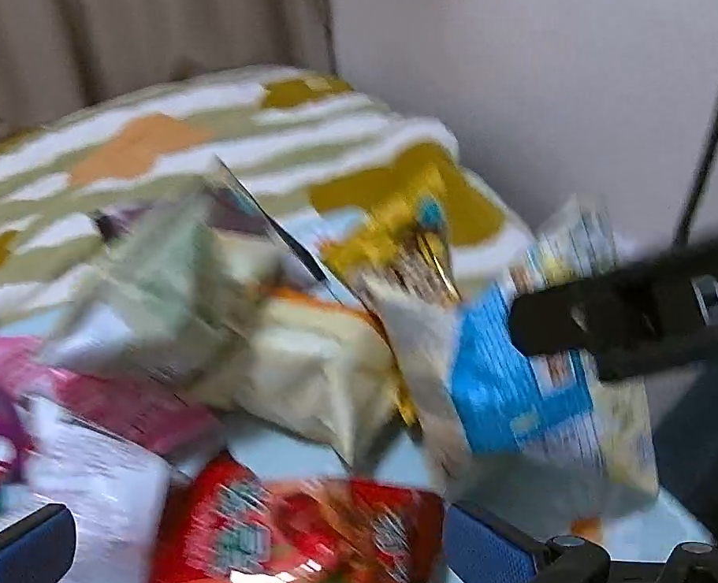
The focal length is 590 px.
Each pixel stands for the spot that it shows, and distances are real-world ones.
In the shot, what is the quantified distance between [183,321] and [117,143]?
891mm

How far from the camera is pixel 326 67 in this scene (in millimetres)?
1503

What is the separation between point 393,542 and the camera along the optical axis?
0.207 metres

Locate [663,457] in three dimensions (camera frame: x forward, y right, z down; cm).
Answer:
(46.6, 28.0, 13.6)

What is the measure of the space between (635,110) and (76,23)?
1226 millimetres

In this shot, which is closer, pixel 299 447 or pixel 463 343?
pixel 463 343

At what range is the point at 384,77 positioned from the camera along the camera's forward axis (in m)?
1.318

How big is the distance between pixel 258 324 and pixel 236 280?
0.026 meters

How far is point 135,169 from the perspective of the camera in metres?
0.942

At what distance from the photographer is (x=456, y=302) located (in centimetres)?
26.9

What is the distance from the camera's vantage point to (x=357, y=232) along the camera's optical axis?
1.106 feet

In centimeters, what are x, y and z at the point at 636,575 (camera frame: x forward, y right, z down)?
(9.0, 5.3, 4.9)

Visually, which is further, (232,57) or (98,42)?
(232,57)

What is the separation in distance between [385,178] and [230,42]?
2.617 feet

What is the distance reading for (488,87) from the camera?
1.014 meters

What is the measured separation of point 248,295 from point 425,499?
13.9cm

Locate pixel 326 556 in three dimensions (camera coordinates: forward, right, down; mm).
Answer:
(177, -9, 85)

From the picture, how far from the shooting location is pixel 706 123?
63.3cm

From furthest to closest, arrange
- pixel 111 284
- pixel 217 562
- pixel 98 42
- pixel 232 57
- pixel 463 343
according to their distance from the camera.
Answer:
1. pixel 232 57
2. pixel 98 42
3. pixel 111 284
4. pixel 463 343
5. pixel 217 562

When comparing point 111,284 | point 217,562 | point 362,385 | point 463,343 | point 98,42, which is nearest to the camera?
point 217,562

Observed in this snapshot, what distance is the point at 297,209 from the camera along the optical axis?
2.690ft

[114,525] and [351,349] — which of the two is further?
[351,349]

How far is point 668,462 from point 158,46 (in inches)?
54.30
